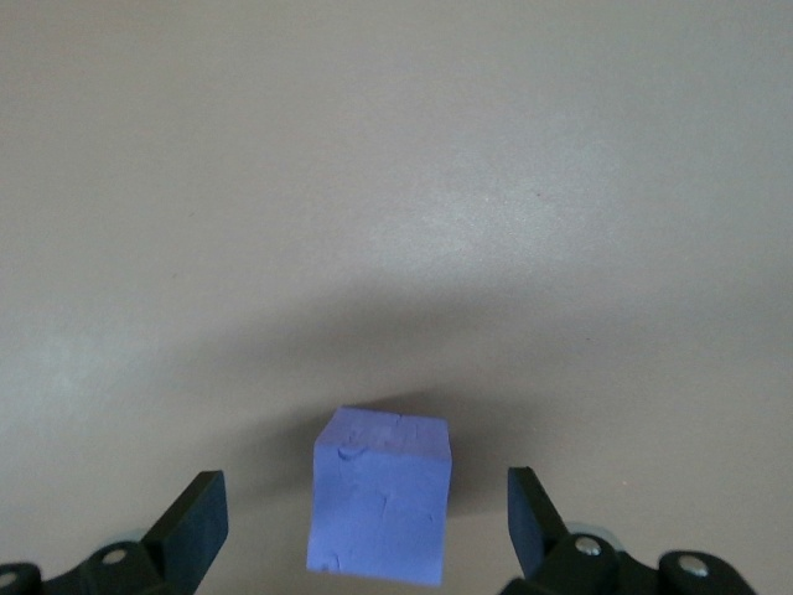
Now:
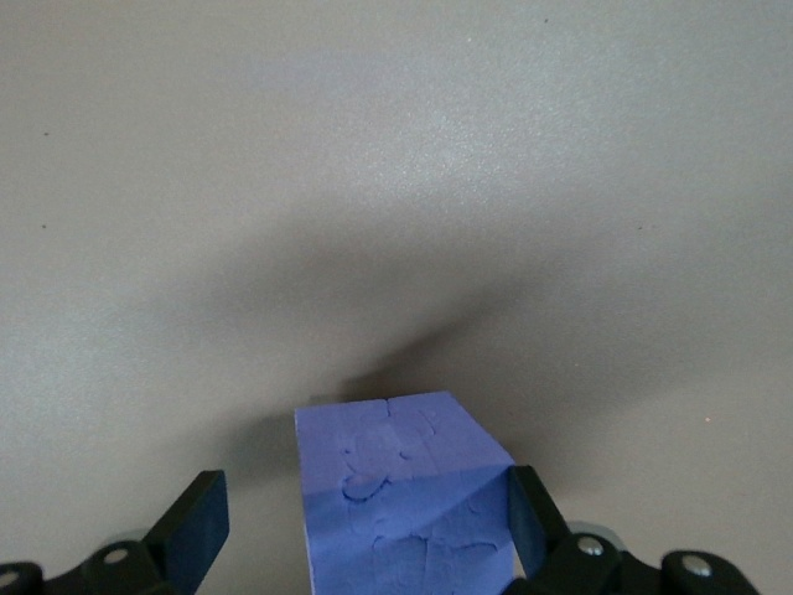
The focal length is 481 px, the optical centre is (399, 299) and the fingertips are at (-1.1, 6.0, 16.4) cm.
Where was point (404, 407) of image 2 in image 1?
[408, 421]
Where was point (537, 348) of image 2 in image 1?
[512, 391]
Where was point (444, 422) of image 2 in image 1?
[426, 433]
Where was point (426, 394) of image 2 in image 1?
[429, 418]
